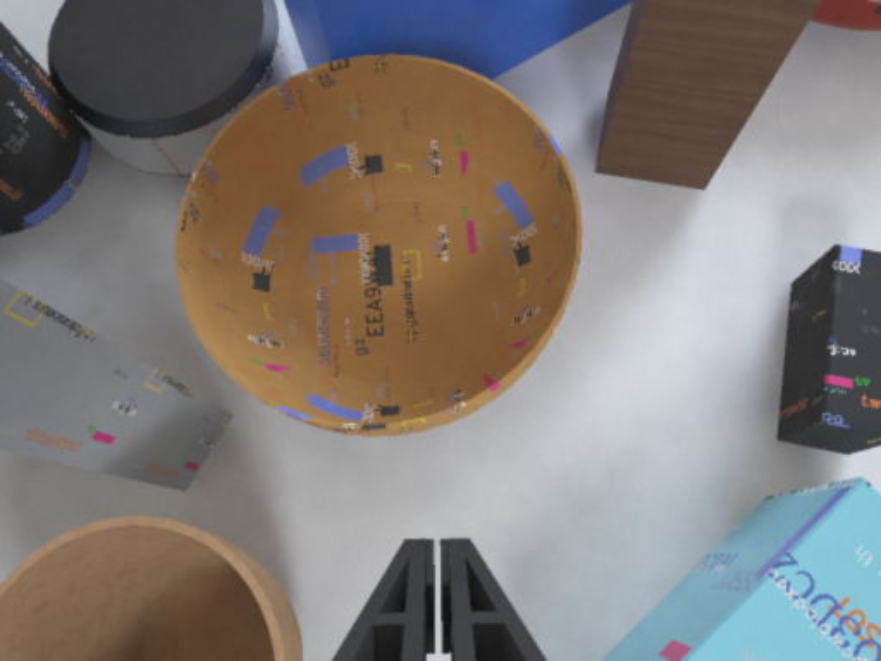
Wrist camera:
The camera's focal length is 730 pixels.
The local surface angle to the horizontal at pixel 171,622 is 0 degrees.
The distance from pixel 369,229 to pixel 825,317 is 15.3 cm.
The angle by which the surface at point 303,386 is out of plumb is 36 degrees.
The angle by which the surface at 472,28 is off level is 90 degrees.
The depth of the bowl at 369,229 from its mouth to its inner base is 5.2 cm.
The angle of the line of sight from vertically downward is 18 degrees.
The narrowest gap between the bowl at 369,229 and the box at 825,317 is 7.8 cm.
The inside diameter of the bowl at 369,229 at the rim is 11.4 cm.
